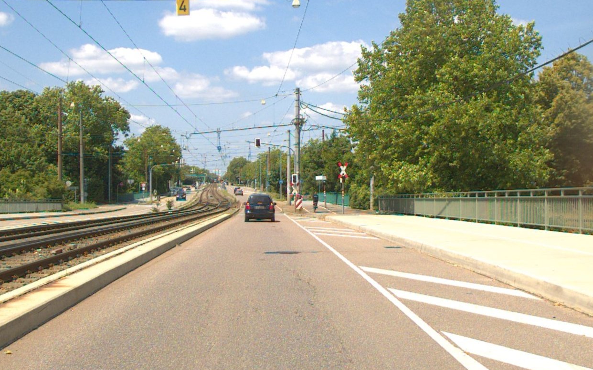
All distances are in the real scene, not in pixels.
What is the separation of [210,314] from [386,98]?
4116 centimetres

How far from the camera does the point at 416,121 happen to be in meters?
46.1

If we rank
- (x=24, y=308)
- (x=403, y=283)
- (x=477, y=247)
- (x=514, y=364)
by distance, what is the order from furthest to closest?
(x=477, y=247)
(x=403, y=283)
(x=24, y=308)
(x=514, y=364)

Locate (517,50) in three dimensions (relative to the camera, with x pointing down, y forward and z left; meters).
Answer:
(-8.31, 49.84, -14.30)

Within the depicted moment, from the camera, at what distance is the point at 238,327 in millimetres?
8392

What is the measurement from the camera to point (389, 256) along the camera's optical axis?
58.7ft

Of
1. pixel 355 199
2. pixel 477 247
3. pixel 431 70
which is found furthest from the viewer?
pixel 355 199

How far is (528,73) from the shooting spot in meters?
50.7

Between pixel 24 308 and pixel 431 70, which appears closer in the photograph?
pixel 24 308

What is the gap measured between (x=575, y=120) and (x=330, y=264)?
46.8m

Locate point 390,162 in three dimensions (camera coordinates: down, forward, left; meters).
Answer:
(-1.31, 48.08, -5.89)

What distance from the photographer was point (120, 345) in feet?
24.4

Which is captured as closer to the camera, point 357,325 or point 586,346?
point 586,346

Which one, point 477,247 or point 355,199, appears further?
point 355,199

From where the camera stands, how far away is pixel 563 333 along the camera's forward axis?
823 centimetres

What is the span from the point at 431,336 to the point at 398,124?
129ft

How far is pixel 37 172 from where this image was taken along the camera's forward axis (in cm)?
7957

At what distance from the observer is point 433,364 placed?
677 centimetres

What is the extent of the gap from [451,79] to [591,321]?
1491 inches

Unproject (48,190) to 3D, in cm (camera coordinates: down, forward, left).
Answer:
(60, 7909, 2547)

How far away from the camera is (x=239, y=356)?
7024mm

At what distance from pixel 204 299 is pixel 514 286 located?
5.08 metres

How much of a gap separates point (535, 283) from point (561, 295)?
1084 mm
